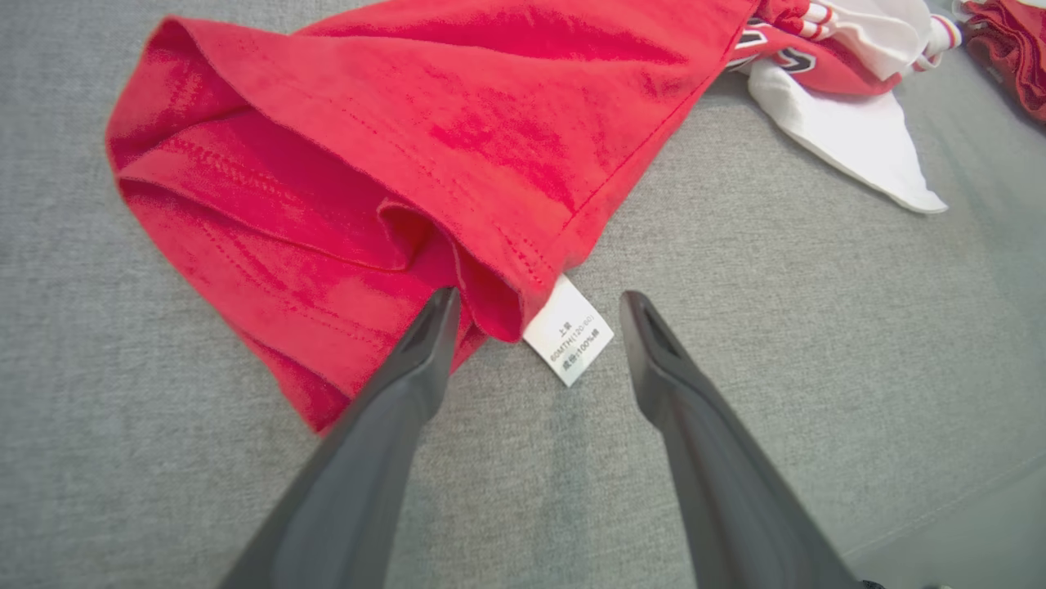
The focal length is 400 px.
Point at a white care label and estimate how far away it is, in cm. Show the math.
Location: (567, 332)
Endpoints: (539, 355), (592, 306)
Span in the image = sqrt((592 - 539)^2 + (355 - 306)^2) = 72 px
Real span ≈ 2.5 cm
Distance = focal length * real span / span in the image = 400 * 2.5 / 72 = 13.9 cm
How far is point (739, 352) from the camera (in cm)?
15.2
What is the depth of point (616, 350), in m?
0.139
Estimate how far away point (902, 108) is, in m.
0.244
